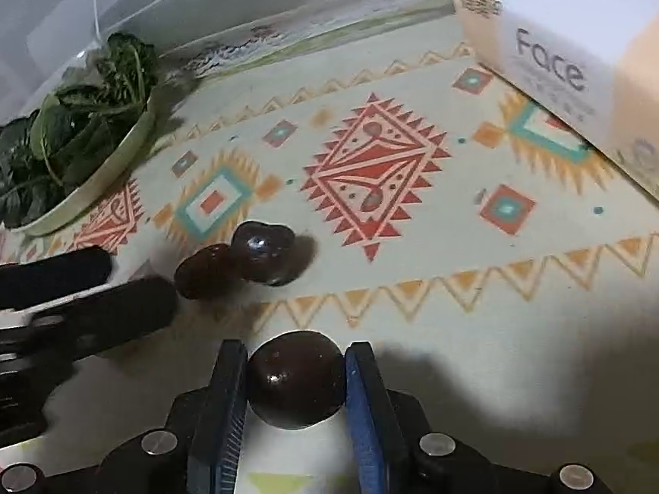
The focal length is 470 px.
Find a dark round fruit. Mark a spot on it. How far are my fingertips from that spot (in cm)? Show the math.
Where the fingertips would meet: at (294, 361), depth ≈ 12.9 cm
Dark round fruit: at (295, 375), depth ≈ 11.1 cm
Ahead = object depth - fingertip depth = 11.1 - 12.9 = -1.8 cm
Right of the fingertips ≈ 0.0 cm
Down from the fingertips ≈ -0.2 cm
Total distance = sqrt(ahead^2 + right^2 + down^2) = sqrt((-1.8)^2 + 0.0^2 + (-0.2)^2) = 1.8 cm
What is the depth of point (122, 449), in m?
0.07
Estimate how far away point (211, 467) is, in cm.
7.3
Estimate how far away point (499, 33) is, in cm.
17.2
